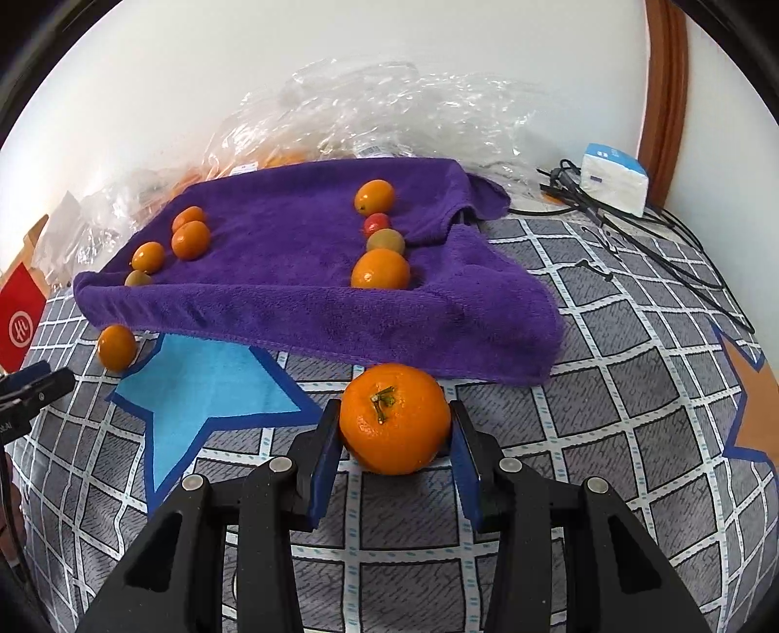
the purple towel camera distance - 5 in
